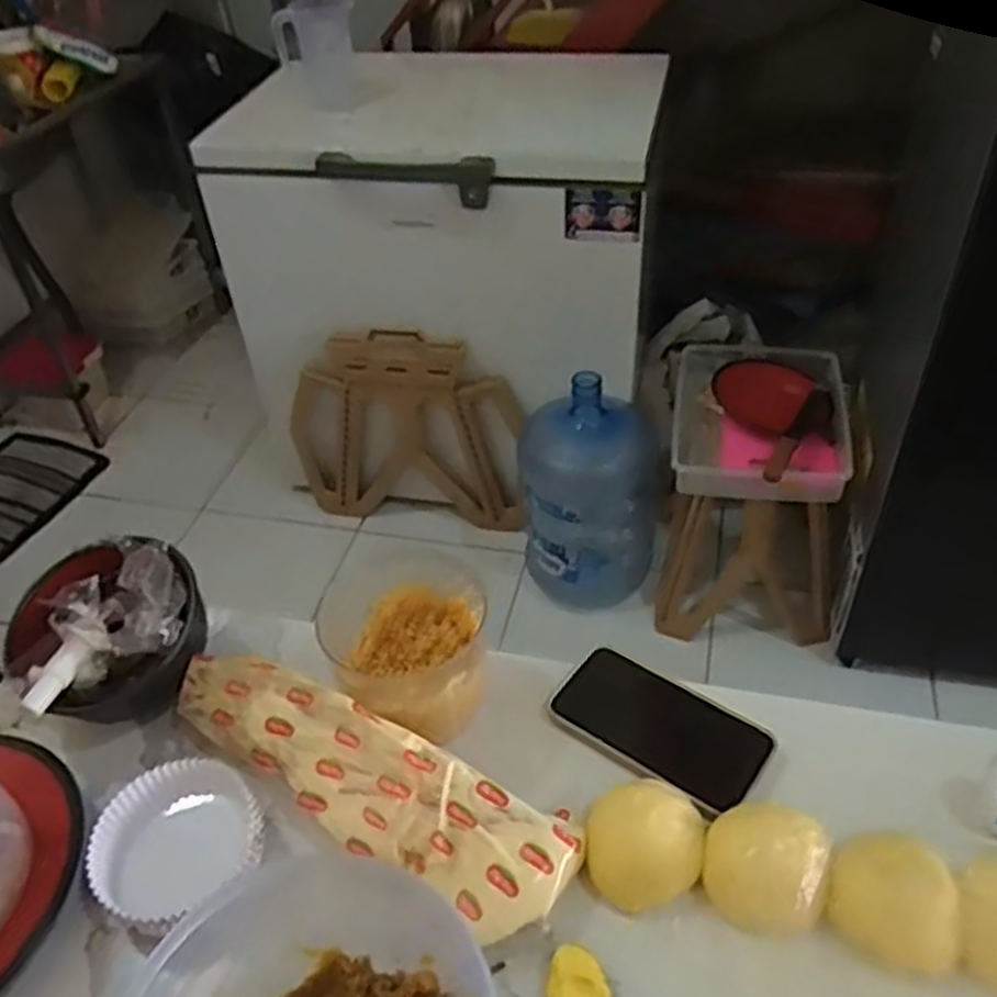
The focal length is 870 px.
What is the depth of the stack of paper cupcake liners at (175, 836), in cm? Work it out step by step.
Opposite edges: (93, 896), (244, 781)
True size ≈ 12.2 cm
Apparent size = √((244 - 93)² + (896 - 781)²) = 190 px
Distance from the camera = focal length · true size / apparent size = 870 · 12.2 / 190 = 55.9 cm
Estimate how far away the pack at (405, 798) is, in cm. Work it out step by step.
Opposite edges: (202, 655), (557, 903)
True size ≈ 28.2 cm
Apparent size = √((557 - 202)² + (903 - 655)²) = 433 px
Distance from the camera = focal length · true size / apparent size = 870 · 28.2 / 433 = 56.7 cm
